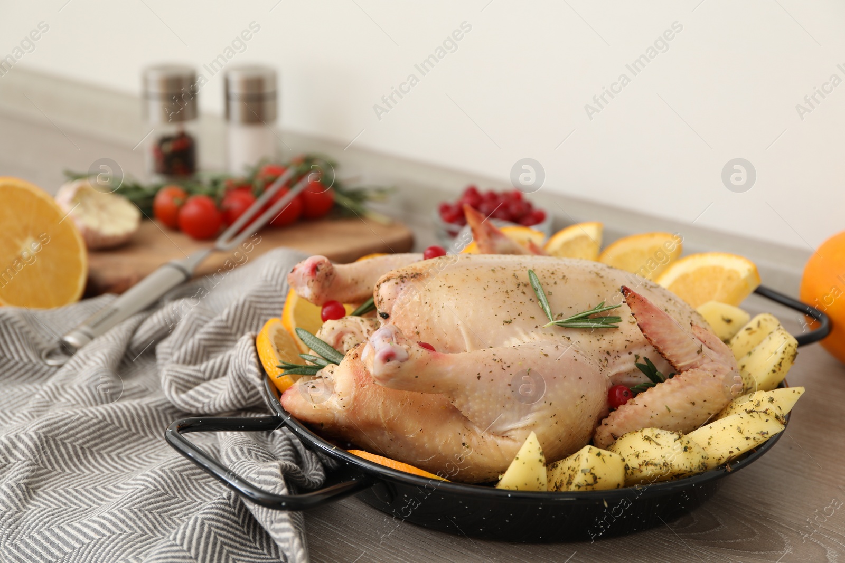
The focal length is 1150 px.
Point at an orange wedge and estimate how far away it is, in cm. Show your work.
Pixel: (711, 278)
Opposite edges: (655, 280), (759, 278)
Apparent span = √((759 - 655)² + (280 - 278)²) = 104 px
Physical span ≈ 6.6 cm
Distance from the camera = focal length · physical span / apparent span = 1150 · 6.6 / 104 = 73.0 cm
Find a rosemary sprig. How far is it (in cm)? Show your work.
Pixel: (574, 318)
Opposite edges: (534, 294), (618, 327)
Apparent span = √((618 - 534)² + (327 - 294)²) = 90 px
Physical span ≈ 4.8 cm
Distance from the camera = focal length · physical span / apparent span = 1150 · 4.8 / 90 = 61.3 cm
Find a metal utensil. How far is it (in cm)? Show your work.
Pixel: (180, 268)
Opposite edges: (50, 362), (309, 177)
Apparent span = √((309 - 50)² + (362 - 177)²) = 318 px
Physical span ≈ 23.0 cm
Distance from the camera = focal length · physical span / apparent span = 1150 · 23.0 / 318 = 83.2 cm
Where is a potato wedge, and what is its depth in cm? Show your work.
Pixel: (658, 456)
Opposite edges: (608, 448), (706, 458)
Apparent span = √((706 - 608)² + (458 - 448)²) = 99 px
Physical span ≈ 4.9 cm
Distance from the camera = focal length · physical span / apparent span = 1150 · 4.9 / 99 = 56.9 cm
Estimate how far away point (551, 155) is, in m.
0.967
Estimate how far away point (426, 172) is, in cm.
105.8
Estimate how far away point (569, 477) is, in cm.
55.8
